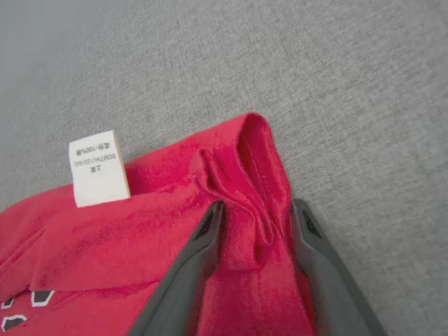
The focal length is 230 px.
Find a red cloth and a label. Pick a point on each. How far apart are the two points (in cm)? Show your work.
Red cloth: pixel (94, 252), depth ≈ 10.9 cm
Label: pixel (100, 182), depth ≈ 10.5 cm
Gap in the image plane ≈ 3.4 cm
Depth gap = 10.9 - 10.5 = 0.4 cm
Distance = √(gap in the image plane² + depth gap²) = √(3.4² + 0.4²) = 3.4 cm
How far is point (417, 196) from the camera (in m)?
0.075
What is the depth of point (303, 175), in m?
0.090
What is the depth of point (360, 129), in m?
0.085
